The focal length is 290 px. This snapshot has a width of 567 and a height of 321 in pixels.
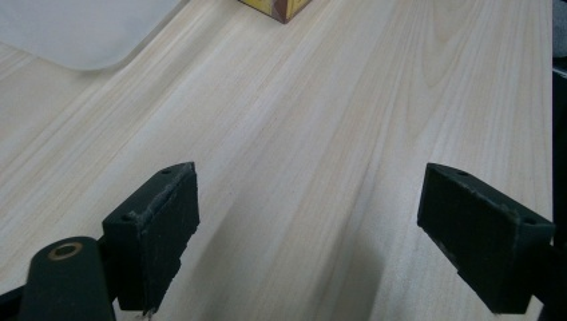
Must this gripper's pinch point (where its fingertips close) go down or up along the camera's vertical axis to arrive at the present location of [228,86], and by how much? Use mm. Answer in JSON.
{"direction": "up", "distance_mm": 47}

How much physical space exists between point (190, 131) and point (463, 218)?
115mm

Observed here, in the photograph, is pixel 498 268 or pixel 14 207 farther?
pixel 14 207

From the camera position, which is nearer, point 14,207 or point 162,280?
point 162,280

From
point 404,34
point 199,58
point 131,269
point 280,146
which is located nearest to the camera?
point 131,269

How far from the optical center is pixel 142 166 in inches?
5.05

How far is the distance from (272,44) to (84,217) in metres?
0.129

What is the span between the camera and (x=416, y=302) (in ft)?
0.364

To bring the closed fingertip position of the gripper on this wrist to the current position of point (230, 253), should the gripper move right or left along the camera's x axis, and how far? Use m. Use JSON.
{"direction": "left", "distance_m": 0.030}

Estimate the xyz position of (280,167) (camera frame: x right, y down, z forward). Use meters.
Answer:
(-0.002, 0.003, 0.134)

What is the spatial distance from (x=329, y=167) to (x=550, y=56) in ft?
0.571

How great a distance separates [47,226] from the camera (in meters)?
0.113

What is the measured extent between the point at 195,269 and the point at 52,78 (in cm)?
12.4

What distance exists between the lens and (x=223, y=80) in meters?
0.155

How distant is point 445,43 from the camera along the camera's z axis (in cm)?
18.5

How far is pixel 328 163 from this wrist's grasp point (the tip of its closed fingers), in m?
0.026

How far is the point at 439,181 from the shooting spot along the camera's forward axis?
0.085 metres

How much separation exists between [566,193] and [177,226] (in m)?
0.237

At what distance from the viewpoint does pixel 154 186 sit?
7.6 centimetres

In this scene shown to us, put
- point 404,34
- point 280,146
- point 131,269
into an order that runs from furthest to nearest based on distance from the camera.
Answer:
1. point 404,34
2. point 280,146
3. point 131,269

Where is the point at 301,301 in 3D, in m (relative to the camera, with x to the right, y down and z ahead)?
(0.007, 0.053, 0.108)

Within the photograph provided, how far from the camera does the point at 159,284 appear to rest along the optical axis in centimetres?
6.9

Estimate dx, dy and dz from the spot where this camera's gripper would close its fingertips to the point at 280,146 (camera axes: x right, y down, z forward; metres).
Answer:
(-0.011, -0.014, 0.025)

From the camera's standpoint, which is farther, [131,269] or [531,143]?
[531,143]

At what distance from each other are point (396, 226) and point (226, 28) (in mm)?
145

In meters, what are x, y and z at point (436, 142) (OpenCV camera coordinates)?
(0.078, -0.009, 0.147)

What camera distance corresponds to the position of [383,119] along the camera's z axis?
151 mm
